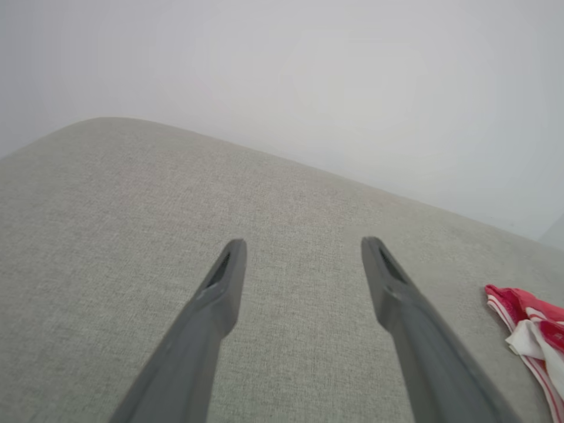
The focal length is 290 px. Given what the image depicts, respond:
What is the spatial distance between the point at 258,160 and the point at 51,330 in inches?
11.78

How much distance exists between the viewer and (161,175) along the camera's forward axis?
1.081 feet

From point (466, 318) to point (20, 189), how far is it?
16.77 inches

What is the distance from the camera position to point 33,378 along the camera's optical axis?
0.158m

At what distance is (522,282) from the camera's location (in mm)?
319

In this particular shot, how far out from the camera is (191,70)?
53.7cm

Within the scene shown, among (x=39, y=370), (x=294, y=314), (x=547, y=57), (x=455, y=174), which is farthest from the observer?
(x=455, y=174)

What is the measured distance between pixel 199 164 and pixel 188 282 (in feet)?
0.614

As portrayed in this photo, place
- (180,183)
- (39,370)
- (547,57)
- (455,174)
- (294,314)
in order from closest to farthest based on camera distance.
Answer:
(39,370), (294,314), (180,183), (547,57), (455,174)

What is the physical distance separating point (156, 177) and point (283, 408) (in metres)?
0.257

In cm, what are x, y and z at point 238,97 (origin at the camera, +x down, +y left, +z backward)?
(-22.2, 8.4, -56.0)

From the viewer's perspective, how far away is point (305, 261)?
26.9 centimetres

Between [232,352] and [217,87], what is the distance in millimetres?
496

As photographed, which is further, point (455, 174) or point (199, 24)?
point (455, 174)

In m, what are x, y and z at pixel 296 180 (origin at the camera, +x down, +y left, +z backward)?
(-0.042, -0.019, -0.389)

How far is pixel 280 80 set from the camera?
537 millimetres

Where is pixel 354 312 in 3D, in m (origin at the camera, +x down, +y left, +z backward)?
(0.083, -0.060, -0.237)

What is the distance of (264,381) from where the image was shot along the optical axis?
0.184m

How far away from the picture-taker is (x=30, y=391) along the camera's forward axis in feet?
0.506

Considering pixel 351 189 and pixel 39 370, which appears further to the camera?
pixel 351 189

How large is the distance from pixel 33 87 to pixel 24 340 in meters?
0.616

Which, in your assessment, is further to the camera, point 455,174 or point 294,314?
point 455,174

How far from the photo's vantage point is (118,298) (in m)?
0.203
